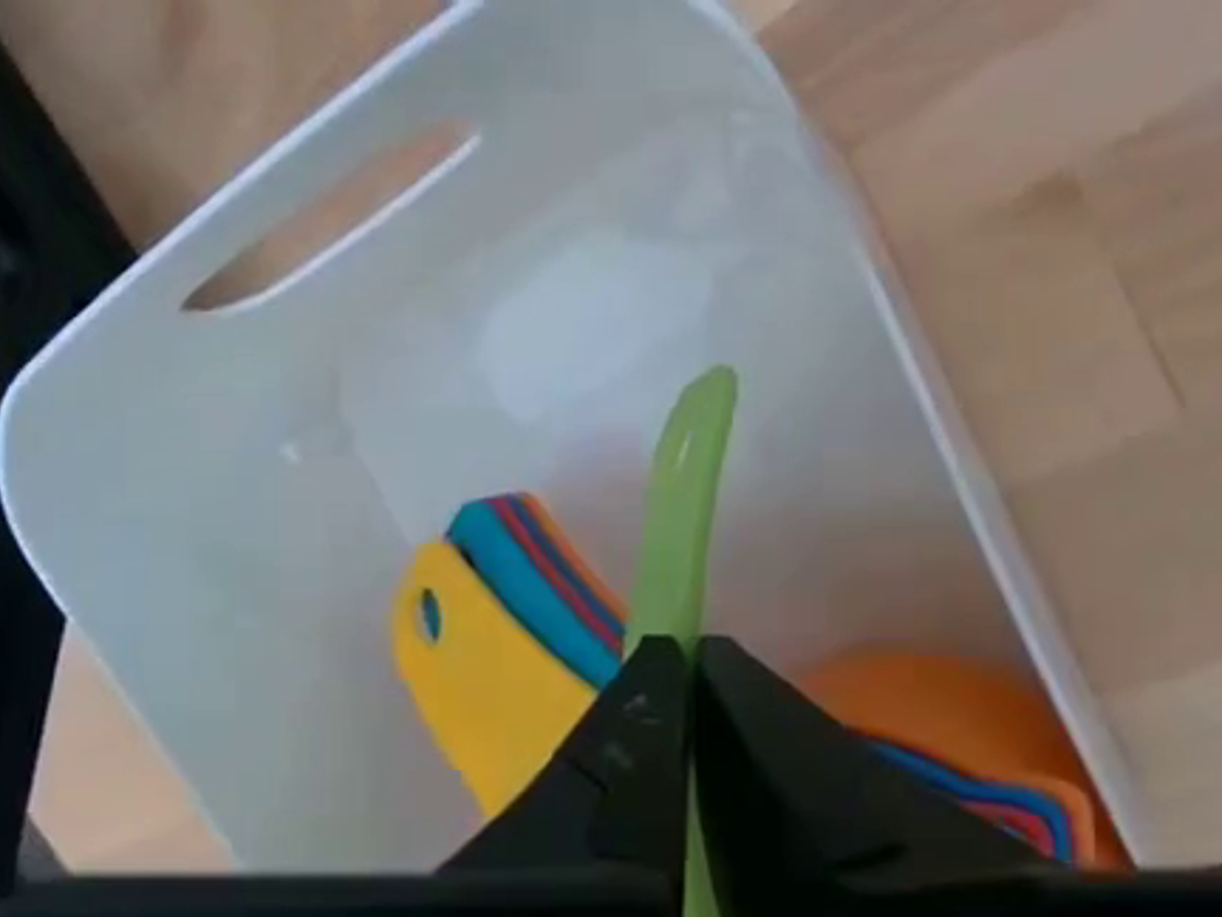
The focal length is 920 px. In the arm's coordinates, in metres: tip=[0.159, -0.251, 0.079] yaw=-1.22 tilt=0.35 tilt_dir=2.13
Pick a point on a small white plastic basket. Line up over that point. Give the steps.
Small white plastic basket: pixel (643, 114)
Going straight down, the gripper lands at: (809, 437)
Gap right in the picture: about -0.036 m
Gap up in the picture: about 0.061 m
Picture right, in the arm's axes = (cos(yaw), sin(yaw)) = (cos(-1.22), sin(-1.22)) = (0.344, -0.939)
Picture up, in the arm's axes = (-sin(yaw), cos(yaw)) = (0.939, 0.344)
Move = gap right * picture right + gap up * picture up = -0.036 * (0.344, -0.939) + 0.061 * (0.939, 0.344) = (0.045, 0.055) m
New position = tip + move = (0.159, -0.251) + (0.045, 0.055) = (0.204, -0.196) m
Distance to move = sqrt(0.045^2 + 0.055^2) = 0.071 m
Lined up before moving (within 0.02 m)? 0.071 >= 0.02, so no
